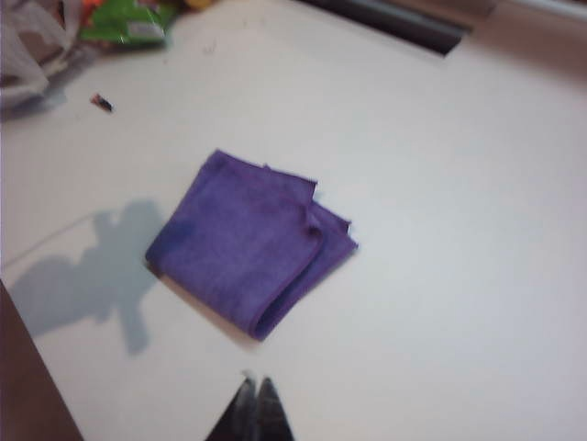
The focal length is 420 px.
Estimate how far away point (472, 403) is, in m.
0.316
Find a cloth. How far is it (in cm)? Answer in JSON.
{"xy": [249, 241], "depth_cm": 42.0}
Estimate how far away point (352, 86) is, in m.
0.533
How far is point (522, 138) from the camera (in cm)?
43.8
